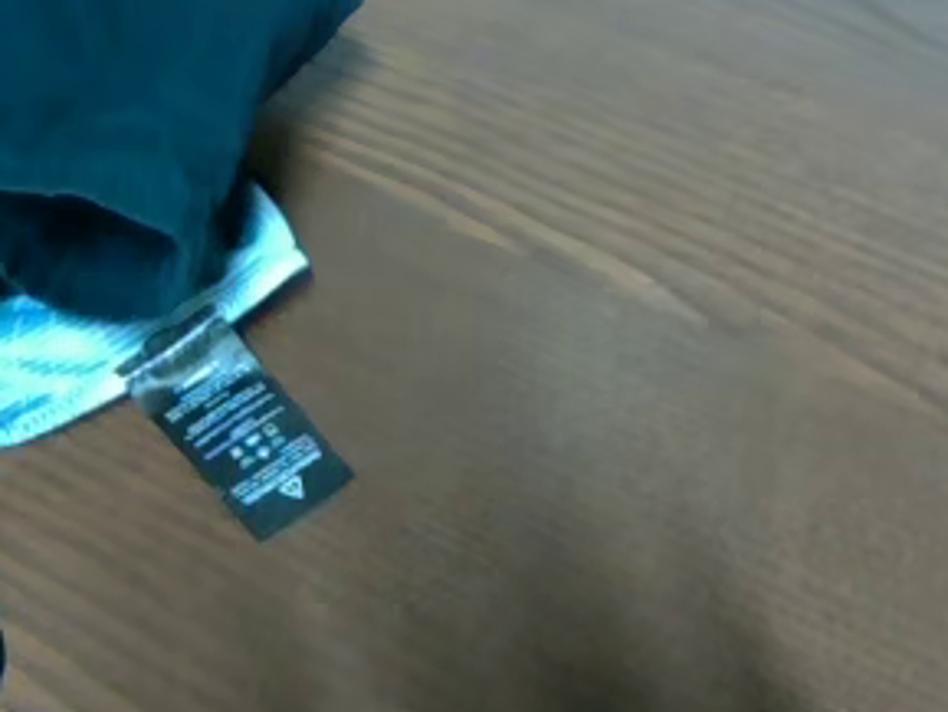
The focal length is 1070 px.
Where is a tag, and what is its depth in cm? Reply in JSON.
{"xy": [205, 385], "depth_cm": 27.6}
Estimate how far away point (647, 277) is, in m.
0.335
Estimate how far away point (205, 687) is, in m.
0.223
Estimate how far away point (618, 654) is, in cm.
24.3
